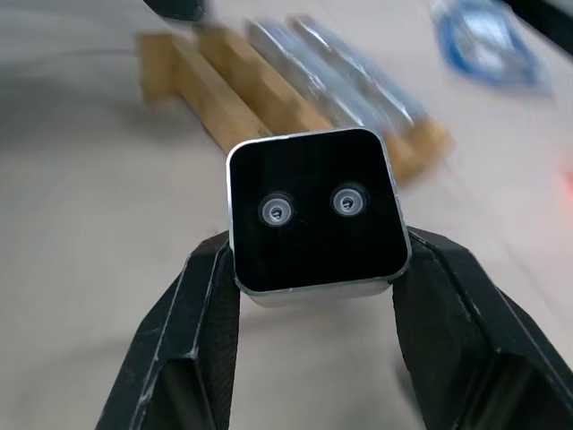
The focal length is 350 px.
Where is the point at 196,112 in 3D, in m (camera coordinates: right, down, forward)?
(-0.064, -0.076, 0.264)

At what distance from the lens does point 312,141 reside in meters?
0.092

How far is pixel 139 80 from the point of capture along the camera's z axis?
28.5 cm

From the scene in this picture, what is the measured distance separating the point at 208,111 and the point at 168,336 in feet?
0.698

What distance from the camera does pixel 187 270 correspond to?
75mm

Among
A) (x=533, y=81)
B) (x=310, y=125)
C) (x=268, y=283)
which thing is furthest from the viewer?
(x=533, y=81)

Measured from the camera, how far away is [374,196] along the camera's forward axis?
87 millimetres

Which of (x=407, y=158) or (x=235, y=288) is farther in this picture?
(x=407, y=158)

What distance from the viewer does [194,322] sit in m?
0.062

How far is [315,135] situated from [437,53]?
42.7cm

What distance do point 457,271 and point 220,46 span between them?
0.264 metres

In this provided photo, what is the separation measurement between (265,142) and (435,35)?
0.480m

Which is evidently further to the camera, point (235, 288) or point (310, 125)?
point (310, 125)

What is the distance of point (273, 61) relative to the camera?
0.269 metres

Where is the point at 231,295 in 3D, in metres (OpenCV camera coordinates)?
(-0.011, 0.018, 0.080)

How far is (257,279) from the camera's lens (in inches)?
3.26

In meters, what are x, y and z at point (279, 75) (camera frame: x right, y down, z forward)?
(-0.002, -0.103, 0.261)

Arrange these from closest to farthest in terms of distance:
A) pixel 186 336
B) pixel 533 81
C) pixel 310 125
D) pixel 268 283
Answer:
pixel 186 336, pixel 268 283, pixel 310 125, pixel 533 81

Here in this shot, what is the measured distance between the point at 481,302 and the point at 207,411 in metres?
0.053

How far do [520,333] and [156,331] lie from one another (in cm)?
6.3

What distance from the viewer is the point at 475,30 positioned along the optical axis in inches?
16.34

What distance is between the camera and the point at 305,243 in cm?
8.5

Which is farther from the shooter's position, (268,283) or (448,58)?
(448,58)
